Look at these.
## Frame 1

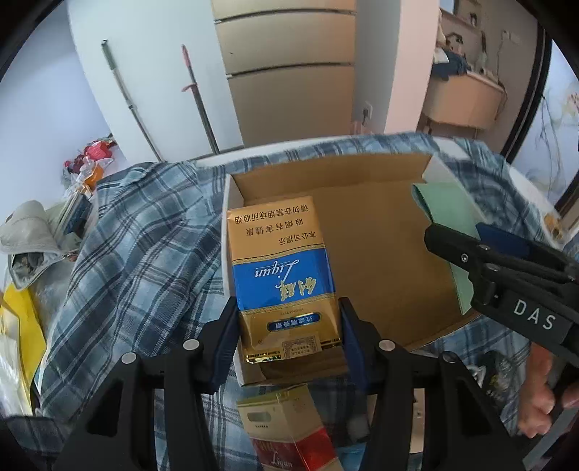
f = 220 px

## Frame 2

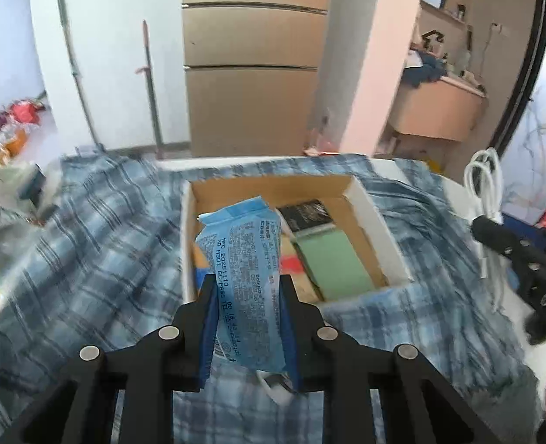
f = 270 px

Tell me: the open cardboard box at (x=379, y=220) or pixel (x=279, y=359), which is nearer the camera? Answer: pixel (x=279, y=359)
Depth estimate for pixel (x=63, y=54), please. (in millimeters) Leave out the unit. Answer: 909
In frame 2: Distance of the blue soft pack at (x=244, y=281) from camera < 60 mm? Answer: No
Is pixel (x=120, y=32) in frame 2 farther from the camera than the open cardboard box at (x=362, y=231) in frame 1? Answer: Yes
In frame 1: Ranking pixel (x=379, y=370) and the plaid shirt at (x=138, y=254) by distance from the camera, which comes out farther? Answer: plaid shirt at (x=138, y=254)
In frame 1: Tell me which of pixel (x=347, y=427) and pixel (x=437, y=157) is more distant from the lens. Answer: pixel (x=437, y=157)
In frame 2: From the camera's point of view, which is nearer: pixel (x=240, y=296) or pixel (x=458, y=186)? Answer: pixel (x=240, y=296)
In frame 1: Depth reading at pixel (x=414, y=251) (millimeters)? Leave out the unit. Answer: 189
